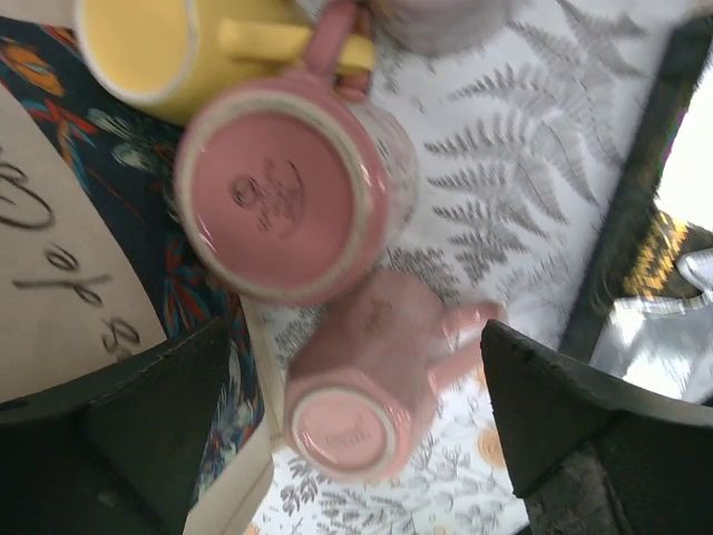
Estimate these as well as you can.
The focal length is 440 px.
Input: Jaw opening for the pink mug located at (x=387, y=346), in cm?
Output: roughly 6.7 centimetres
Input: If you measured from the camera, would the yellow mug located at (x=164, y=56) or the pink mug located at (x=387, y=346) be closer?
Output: The yellow mug is in front.
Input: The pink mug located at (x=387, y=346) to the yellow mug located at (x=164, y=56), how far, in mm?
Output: It comes to 149 millimetres.
